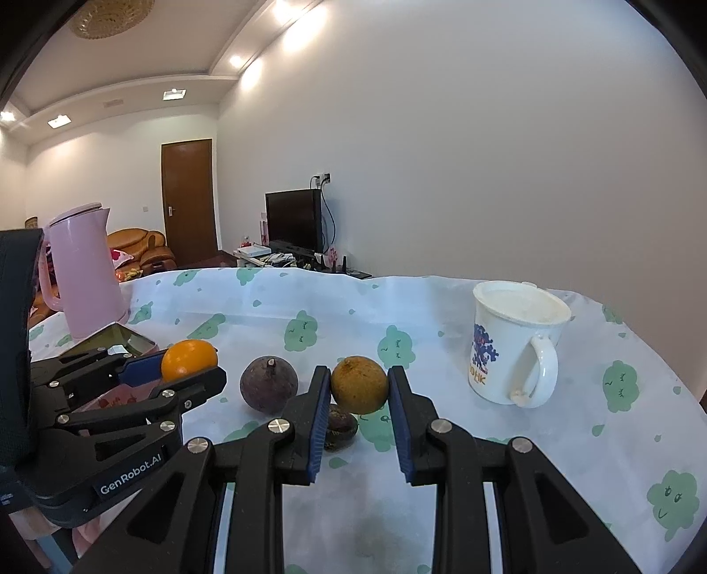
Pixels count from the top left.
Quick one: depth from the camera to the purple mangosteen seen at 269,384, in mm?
About 202 mm.

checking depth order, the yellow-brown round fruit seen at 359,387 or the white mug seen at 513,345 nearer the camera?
I'd say the yellow-brown round fruit.

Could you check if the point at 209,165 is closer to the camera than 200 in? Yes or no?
Yes.

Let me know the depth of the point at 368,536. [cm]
11.8 cm, roughly.

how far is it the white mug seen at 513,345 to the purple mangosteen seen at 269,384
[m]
It's about 0.198 m.

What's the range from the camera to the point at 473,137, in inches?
I'd estimate 37.7 in.

